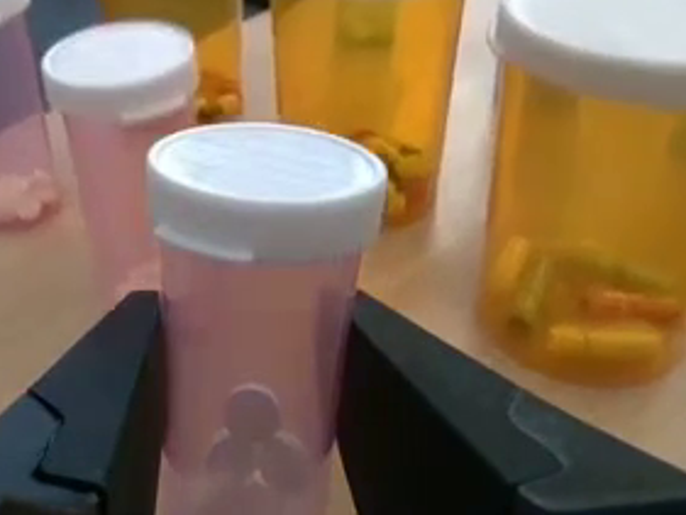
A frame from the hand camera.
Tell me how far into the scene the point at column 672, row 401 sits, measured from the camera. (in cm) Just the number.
17.0

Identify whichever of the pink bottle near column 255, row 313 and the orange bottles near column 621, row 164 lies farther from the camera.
orange bottles

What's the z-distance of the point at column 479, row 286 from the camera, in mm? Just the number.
182

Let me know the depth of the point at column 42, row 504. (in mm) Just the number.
54

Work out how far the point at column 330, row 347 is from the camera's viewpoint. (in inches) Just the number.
3.7

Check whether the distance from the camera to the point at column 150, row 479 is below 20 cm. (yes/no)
yes

